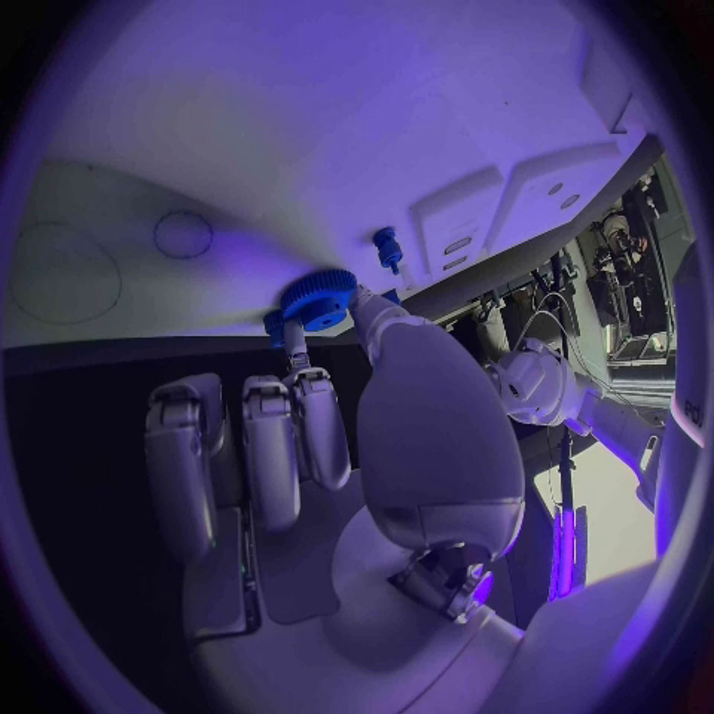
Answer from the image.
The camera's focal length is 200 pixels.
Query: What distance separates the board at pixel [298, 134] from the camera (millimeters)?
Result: 44
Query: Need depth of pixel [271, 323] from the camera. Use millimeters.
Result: 150
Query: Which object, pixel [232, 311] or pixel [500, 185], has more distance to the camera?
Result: pixel [232, 311]
